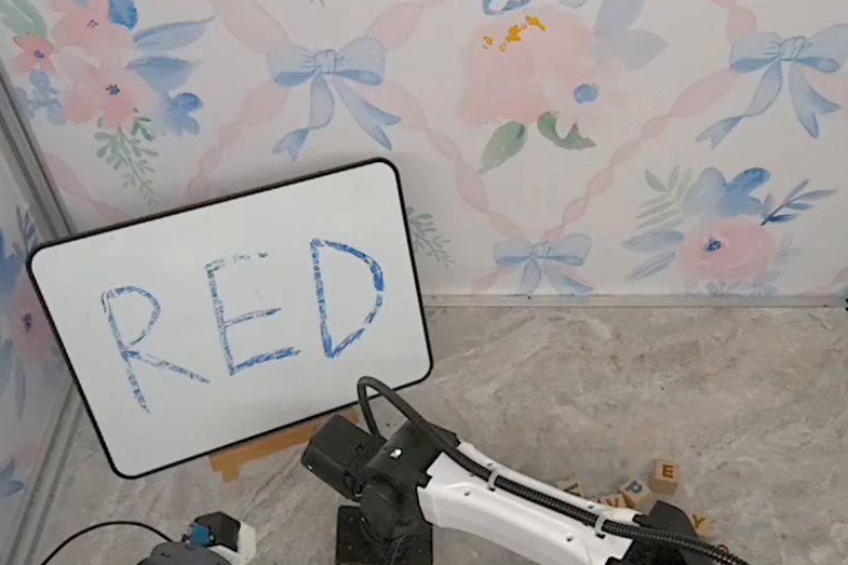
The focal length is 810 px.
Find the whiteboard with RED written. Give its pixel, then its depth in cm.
(219, 323), 94.2 cm
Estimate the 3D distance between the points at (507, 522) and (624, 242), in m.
0.685
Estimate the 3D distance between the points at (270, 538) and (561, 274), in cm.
59.5
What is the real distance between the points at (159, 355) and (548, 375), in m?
0.529
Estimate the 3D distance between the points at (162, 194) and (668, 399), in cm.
76.2
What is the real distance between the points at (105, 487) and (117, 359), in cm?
21.2
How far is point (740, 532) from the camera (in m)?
0.993
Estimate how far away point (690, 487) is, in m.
1.035
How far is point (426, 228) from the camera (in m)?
1.173
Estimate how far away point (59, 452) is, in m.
1.089
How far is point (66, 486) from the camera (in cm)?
103.8
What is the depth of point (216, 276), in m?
0.919
